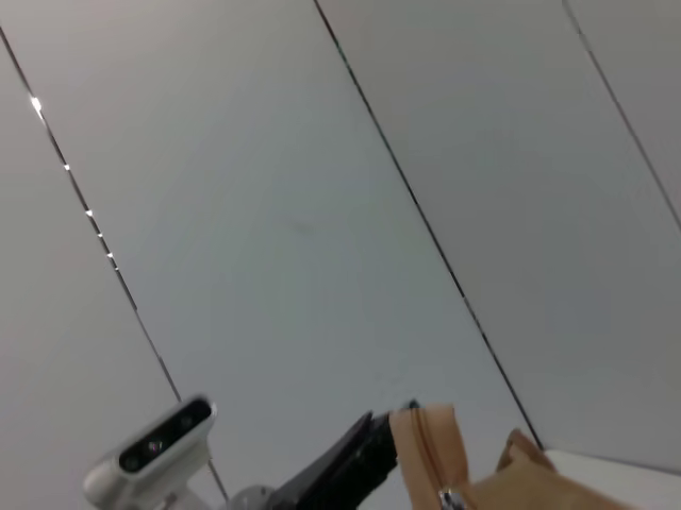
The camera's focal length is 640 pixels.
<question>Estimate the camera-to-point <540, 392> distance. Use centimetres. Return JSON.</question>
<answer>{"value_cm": 85.1}</answer>
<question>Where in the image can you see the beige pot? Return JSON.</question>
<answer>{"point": null}</answer>
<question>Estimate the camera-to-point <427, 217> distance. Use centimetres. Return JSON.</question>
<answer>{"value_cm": 91.8}</answer>
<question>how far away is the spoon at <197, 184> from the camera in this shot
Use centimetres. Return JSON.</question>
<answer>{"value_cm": null}</answer>
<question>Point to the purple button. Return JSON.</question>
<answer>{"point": null}</answer>
